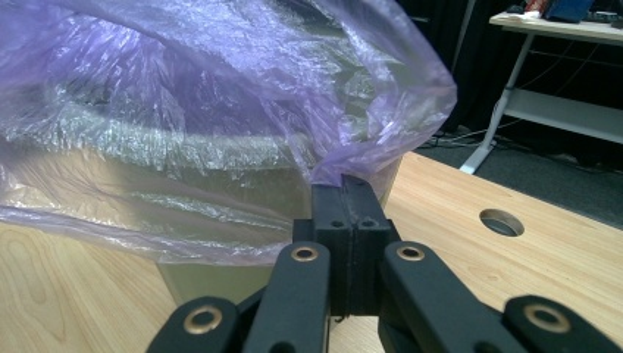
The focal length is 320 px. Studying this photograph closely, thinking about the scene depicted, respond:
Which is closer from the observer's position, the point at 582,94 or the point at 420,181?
the point at 420,181

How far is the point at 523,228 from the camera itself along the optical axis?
37.5cm

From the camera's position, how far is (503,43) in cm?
172.0

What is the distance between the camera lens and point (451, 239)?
0.35m

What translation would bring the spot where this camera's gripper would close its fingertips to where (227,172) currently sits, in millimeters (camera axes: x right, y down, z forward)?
(-38, -8, 0)

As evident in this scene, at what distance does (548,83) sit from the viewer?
1.65 m

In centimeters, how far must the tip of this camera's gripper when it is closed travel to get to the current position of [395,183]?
34.6

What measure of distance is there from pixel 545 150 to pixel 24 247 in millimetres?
2246

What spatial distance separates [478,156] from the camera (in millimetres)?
1737

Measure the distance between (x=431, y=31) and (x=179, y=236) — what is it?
6.962 ft

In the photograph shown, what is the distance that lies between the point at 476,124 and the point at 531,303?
85.18 inches

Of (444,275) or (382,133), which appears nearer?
(444,275)

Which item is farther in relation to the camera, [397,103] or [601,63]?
[601,63]

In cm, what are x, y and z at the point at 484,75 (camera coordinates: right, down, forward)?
(100.1, -58.2, 183.4)

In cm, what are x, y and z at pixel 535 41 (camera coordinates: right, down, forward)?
(111.9, -67.0, 157.8)

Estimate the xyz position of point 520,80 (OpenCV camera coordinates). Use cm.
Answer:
(112.5, -51.6, 169.8)

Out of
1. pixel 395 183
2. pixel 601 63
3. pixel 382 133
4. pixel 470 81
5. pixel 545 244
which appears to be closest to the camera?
pixel 382 133

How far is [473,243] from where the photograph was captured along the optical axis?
1.151 feet

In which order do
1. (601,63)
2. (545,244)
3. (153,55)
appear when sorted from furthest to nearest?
(601,63) > (545,244) > (153,55)

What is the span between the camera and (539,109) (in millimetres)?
1616

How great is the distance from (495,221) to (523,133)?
1.80 metres

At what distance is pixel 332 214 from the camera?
0.08m

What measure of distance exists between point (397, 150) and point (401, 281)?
0.06 meters

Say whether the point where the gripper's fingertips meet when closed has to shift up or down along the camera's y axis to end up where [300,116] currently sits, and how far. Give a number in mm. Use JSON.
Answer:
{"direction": "up", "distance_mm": 29}

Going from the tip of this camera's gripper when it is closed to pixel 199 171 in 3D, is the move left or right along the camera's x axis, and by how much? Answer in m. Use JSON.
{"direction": "left", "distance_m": 0.049}

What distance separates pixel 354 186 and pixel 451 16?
82.96 inches

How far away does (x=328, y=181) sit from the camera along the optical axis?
0.345 feet
